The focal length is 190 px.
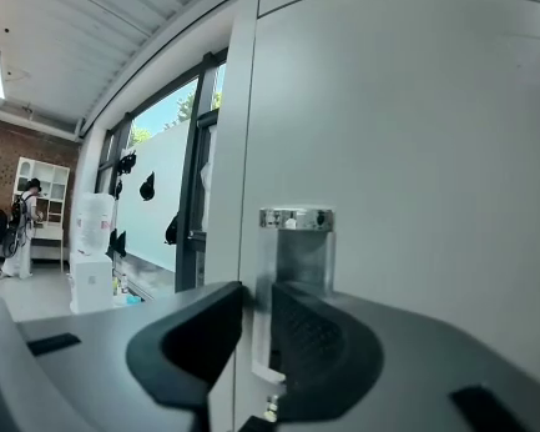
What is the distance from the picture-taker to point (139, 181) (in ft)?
5.50

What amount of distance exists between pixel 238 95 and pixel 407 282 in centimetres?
15.1

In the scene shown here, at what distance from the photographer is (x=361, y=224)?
3.24 inches

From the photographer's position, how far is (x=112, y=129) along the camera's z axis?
235.2 cm

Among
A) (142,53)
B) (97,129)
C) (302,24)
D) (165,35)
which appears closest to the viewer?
(302,24)

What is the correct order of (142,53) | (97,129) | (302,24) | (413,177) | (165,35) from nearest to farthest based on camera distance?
(413,177)
(302,24)
(165,35)
(142,53)
(97,129)

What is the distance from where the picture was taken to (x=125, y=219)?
5.904 ft

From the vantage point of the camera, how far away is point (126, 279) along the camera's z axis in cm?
156.1

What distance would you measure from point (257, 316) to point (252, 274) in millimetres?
29

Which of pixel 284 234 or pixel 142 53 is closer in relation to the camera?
pixel 284 234

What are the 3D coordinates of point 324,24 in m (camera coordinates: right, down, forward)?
(0.042, -0.131, 0.090)

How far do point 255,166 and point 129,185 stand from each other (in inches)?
92.13

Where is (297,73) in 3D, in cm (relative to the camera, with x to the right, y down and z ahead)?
(1.9, -9.0, 9.9)

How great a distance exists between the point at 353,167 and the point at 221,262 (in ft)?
0.31

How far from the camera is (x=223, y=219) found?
12.0 cm

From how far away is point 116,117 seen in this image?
205.4 cm

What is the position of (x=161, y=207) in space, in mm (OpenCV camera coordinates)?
(-904, -50, 1432)

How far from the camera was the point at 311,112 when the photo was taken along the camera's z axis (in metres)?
0.10

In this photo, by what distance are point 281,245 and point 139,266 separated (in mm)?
2220

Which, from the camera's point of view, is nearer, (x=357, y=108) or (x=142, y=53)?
(x=357, y=108)

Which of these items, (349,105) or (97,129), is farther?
(97,129)

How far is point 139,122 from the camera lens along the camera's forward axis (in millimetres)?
1901

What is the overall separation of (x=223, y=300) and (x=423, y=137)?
0.12m
